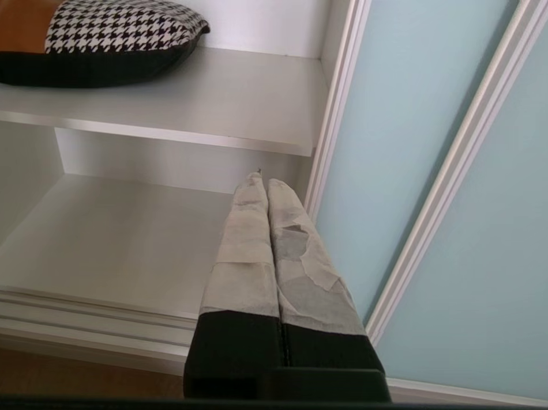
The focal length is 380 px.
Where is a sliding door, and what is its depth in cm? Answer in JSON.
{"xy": [406, 173], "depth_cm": 50.5}
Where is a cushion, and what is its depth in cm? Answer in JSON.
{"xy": [72, 40], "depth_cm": 58.3}
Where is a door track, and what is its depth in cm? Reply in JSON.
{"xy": [66, 322], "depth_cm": 81.1}
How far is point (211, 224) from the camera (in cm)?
105.1
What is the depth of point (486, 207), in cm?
49.2
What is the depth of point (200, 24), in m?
0.830
